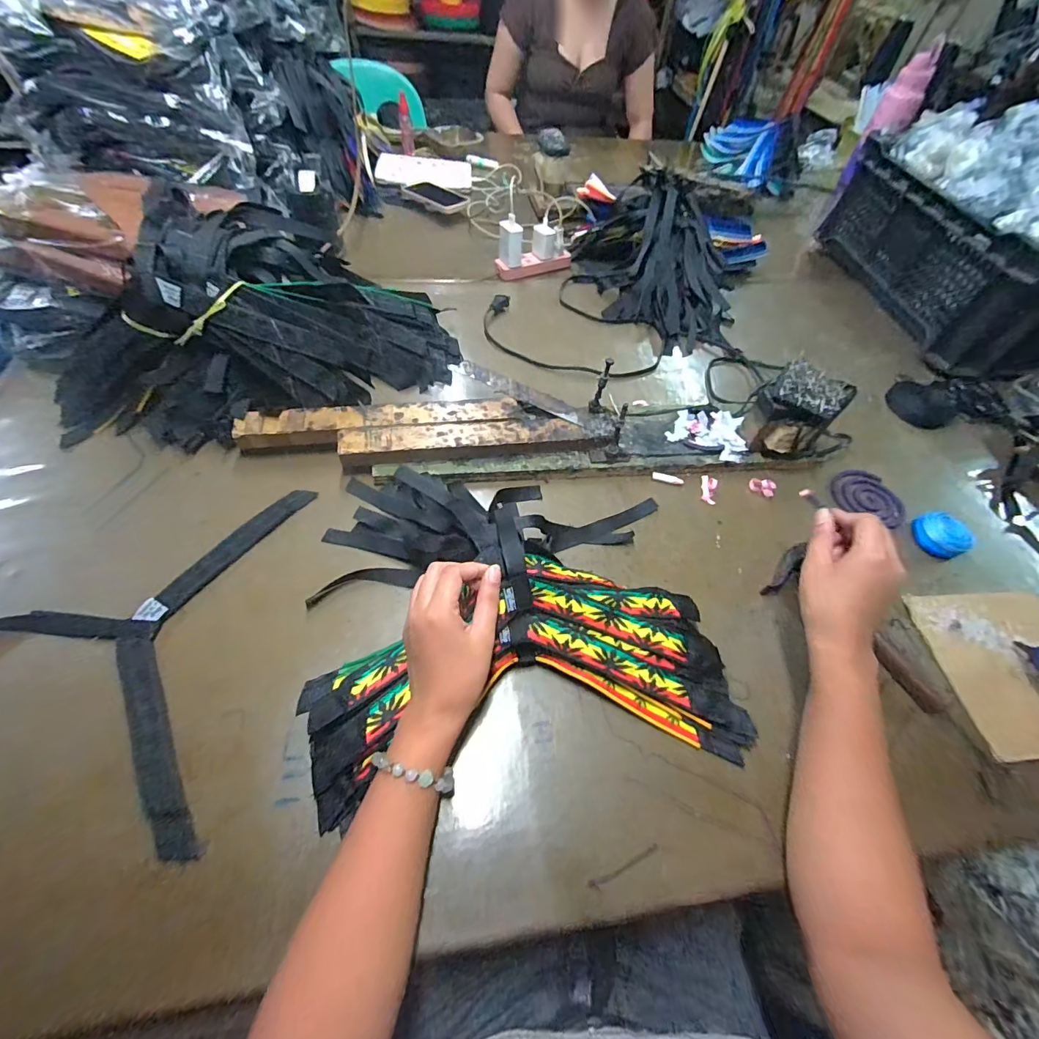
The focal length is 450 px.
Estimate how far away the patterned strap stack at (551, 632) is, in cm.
38.4
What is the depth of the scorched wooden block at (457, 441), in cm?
53.4
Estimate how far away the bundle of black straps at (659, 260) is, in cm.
76.9
